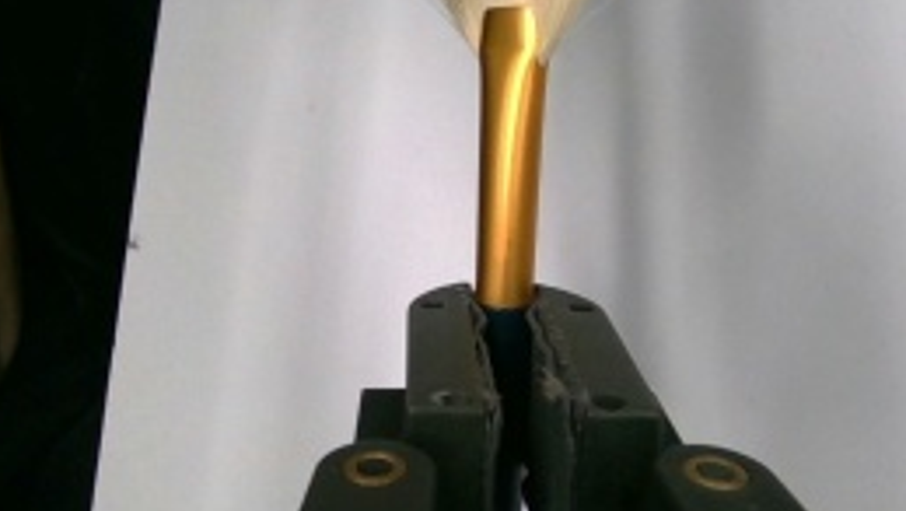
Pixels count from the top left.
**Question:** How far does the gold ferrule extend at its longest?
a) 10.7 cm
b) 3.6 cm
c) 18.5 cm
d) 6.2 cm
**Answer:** b

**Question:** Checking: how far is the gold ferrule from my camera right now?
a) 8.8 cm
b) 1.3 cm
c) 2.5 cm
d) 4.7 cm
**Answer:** a

